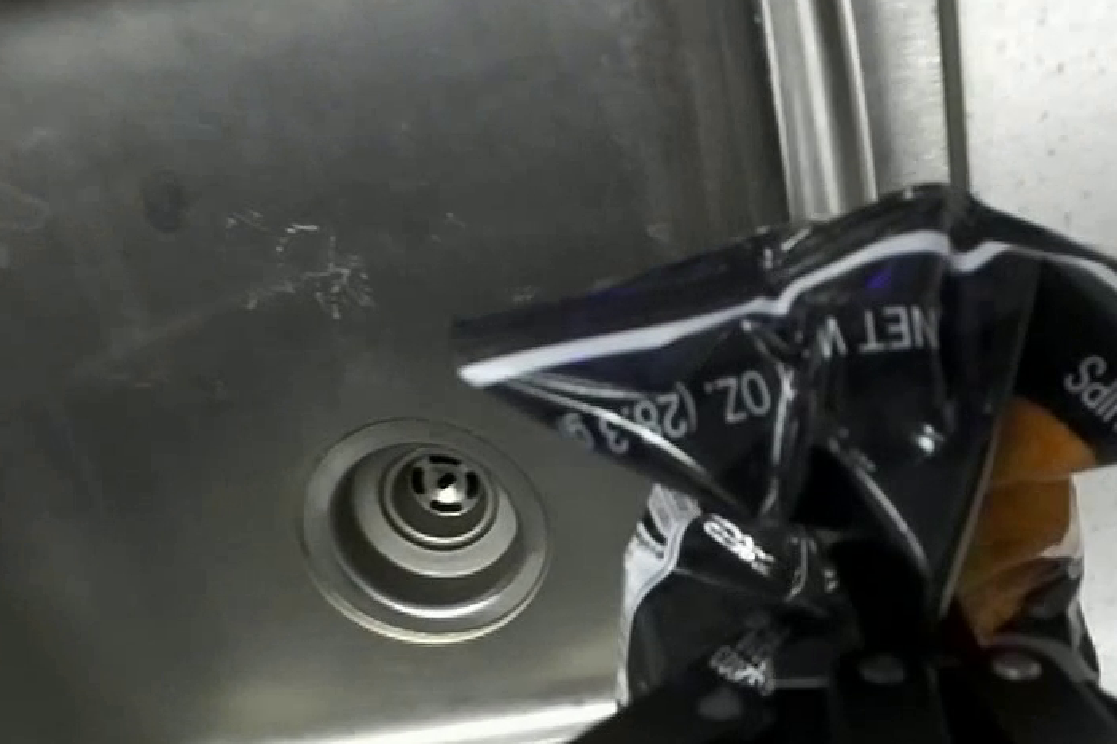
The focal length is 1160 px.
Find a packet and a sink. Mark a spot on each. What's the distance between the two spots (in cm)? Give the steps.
Packet: pixel (861, 352), depth ≈ 13.5 cm
Sink: pixel (829, 109), depth ≈ 31.9 cm
Offset in the image plane ≈ 9.1 cm
Depth offset = 31.9 - 13.5 = 18.4 cm
Distance = sqrt(offset in the image plane^2 + depth offset^2) = sqrt(9.1^2 + 18.4^2) = 20.5 cm
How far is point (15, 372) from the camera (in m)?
0.49
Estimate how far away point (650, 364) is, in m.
0.14
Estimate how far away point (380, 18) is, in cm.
42.6
